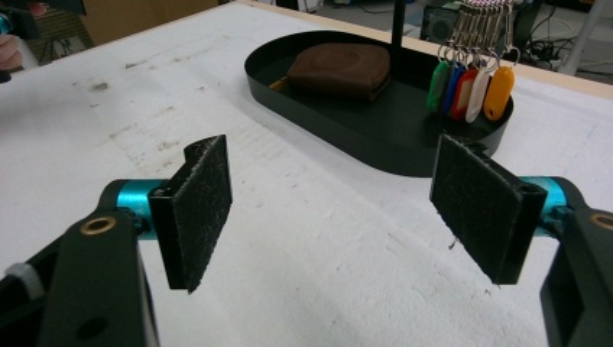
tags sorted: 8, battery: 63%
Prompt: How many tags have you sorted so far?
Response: I have sorted 8 tags so far.

Prompt: Going by depth from the camera, is pixel (490, 243) the nearer one relative to the tags at pixel (469, 87)?
Response: yep

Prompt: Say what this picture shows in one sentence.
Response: My open gripper is over a scuffed white tabletop, facing a black tray with a brown wallet-like pouch in it and colourful key tags hanging at one side.

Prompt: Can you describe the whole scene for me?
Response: A black tray with rounded ends sits on a worn white tabletop, holding a brown wallet-like pouch, with a row of colourful key tags hanging from metal clips over its right end. My two black gripper fingers are open in the foreground with nothing between them. Cables and other equipment can be seen in the background beyond the table's edge.

Prompt: is pixel (419, 201) more distant from the lens than pixel (500, 204)
Response: yep

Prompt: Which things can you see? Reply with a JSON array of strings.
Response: ["black tray", "brown wallet or pouch", "colourful key tags", "metal clips", "white tabletop", "black gripper fingers"]

